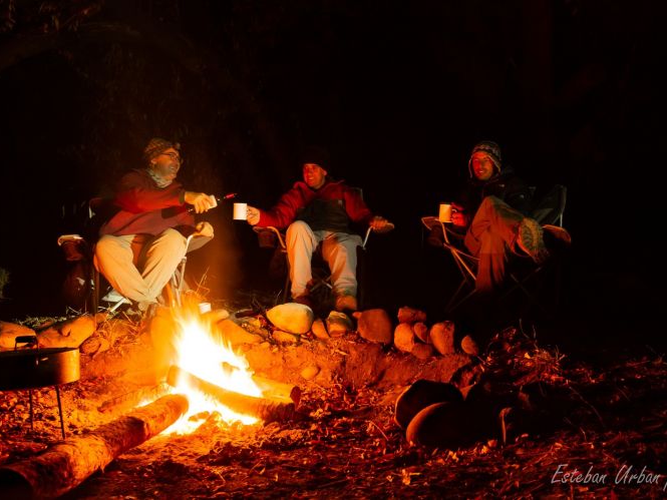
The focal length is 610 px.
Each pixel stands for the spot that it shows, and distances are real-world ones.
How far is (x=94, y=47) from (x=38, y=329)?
3.43 m

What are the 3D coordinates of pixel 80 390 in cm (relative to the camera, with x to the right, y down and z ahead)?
(-163, 90, 396)

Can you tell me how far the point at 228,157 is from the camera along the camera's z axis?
709 cm

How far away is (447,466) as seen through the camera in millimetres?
2648

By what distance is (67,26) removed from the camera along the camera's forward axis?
5.52m

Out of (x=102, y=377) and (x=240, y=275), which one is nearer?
(x=102, y=377)

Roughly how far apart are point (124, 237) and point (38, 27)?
2.24 metres

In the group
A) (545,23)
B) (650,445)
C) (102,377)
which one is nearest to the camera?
(650,445)

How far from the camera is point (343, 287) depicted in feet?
15.4

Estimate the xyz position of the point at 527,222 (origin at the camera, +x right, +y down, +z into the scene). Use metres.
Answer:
(1.33, -0.19, 4.22)

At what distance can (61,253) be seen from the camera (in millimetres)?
6592

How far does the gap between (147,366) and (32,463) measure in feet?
6.11

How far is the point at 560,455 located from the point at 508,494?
37cm

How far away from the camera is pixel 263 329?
14.8 feet

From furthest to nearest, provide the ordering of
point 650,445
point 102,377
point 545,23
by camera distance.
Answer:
point 545,23 → point 102,377 → point 650,445

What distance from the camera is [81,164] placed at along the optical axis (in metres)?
7.61

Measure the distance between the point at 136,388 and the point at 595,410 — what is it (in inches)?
108

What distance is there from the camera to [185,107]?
6.75 meters

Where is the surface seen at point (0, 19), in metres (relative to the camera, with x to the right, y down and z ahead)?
(-2.80, -1.94, 5.17)

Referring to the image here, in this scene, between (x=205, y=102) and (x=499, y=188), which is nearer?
(x=499, y=188)

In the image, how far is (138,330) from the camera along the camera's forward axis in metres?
4.43

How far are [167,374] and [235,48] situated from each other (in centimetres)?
377
